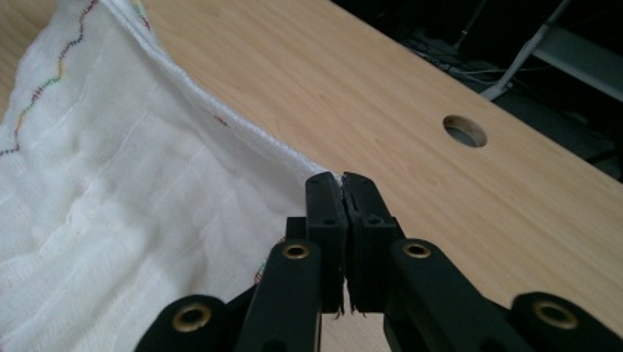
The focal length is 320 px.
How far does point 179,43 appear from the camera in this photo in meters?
0.33

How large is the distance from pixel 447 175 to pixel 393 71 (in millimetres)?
161

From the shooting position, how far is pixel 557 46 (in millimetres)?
1517

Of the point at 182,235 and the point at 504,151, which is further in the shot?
the point at 504,151

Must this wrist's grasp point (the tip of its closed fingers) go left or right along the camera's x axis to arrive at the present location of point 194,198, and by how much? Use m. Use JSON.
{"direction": "left", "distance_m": 0.082}

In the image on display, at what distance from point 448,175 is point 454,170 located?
0.034 ft

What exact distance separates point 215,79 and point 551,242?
0.33 metres

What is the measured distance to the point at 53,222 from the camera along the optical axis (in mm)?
184

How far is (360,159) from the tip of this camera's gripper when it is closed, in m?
0.17

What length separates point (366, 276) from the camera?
0.250ft

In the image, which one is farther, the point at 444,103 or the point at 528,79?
the point at 528,79

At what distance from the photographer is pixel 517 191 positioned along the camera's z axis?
293 mm

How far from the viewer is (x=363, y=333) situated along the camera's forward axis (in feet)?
0.61

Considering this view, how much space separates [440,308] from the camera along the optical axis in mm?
52

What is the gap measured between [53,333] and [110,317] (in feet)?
0.07

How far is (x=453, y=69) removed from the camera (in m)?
1.84

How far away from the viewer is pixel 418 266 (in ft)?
0.20

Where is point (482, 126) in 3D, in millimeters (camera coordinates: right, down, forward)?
(189, -54, 350)

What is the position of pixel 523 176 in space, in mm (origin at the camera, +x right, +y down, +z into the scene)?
(208, 1, 309)

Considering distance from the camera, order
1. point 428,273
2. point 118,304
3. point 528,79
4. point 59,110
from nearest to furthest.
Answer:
point 428,273 < point 118,304 < point 59,110 < point 528,79

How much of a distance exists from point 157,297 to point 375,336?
0.12 meters

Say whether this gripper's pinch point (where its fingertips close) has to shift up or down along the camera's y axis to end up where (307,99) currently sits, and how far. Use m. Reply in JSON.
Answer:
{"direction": "up", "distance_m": 0.083}

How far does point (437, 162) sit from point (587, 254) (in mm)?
139

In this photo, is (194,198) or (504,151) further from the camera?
(504,151)

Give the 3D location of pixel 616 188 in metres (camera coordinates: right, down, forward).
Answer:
(0.315, 0.013, 0.328)

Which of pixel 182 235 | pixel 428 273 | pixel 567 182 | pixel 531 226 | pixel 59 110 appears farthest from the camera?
pixel 567 182

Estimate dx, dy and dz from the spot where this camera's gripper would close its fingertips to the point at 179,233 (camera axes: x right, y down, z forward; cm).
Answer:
(-8.8, 2.9, 8.0)
